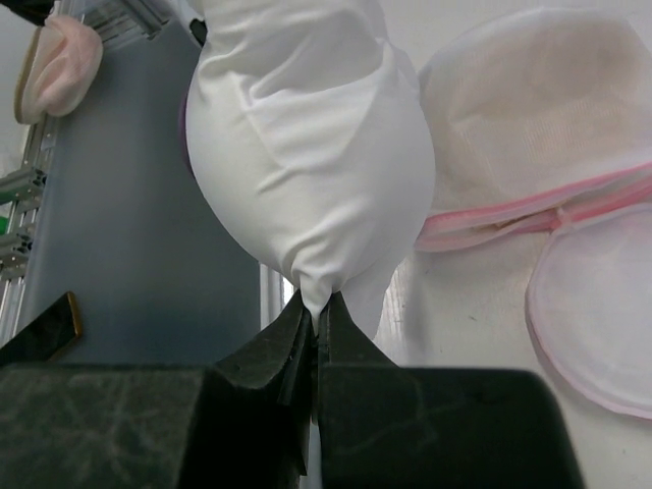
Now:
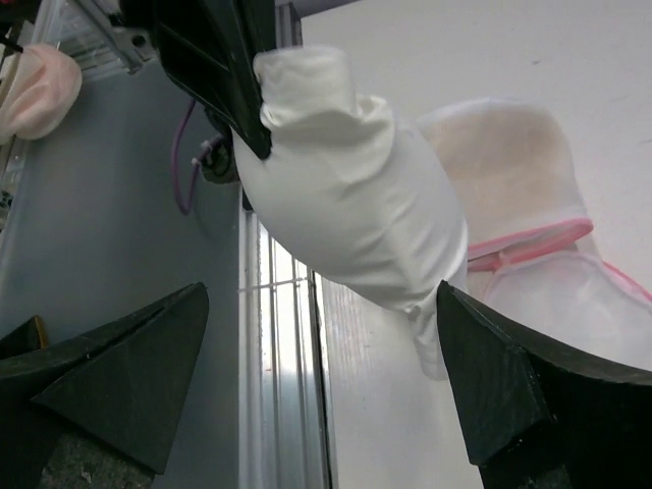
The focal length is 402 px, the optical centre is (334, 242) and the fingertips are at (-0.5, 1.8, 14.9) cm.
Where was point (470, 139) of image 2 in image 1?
[517, 64]
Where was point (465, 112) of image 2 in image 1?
[509, 29]
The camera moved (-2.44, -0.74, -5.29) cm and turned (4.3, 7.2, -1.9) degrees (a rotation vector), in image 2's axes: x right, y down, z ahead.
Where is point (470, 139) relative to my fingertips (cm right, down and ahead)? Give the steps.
Match in image 1: (517, 64)
Lens distortion: small
With the camera's turn undone = (517, 64) rotated by (-4.3, -7.2, 1.9) degrees = (460, 111)
Parallax in y = 111 - 139 = -28 px
Pixels from centre = 111 - 242 = -131 px
Depth = (focal length · move down - pixels from centre · move ahead) / parallax = (402 · (-0.74) - (-131) · (-5.29)) / (-28) = (-297.48 - 692.99) / (-28) = -990.47 / (-28) = 35.4 cm
Right of the camera ≈ 12.1 cm
Down from the camera ≈ -9.2 cm
From the fingertips = (right, down, depth) - fingertips = (12.1, -9.2, 35.4) - (-0.5, 1.8, 14.9) = (12.6, -11.0, 20.5) cm
Would the fingertips close on that exact spot? no
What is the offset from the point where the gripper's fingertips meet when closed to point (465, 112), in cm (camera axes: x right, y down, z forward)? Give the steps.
Match in image 1: (509, 29)
Lens distortion: small
With the camera's turn undone = (509, 29) rotated by (-4.3, -7.2, 1.9) degrees = (453, 79)
Parallax in y = 79 - 112 = -33 px
Pixels from centre = 79 - 242 = -163 px
Depth = (focal length · move down - pixels from centre · move ahead) / parallax = (402 · (-0.74) - (-163) · (-5.29)) / (-33) = (-297.48 - 862.27) / (-33) = -1159.75 / (-33) = 35.1 cm
Right of the camera ≈ 11.6 cm
Down from the camera ≈ -11.5 cm
From the fingertips = (right, down, depth) - fingertips = (11.6, -11.5, 35.1) - (-0.5, 1.8, 14.9) = (12.1, -13.3, 20.2) cm
Would the fingertips close on that exact spot? no
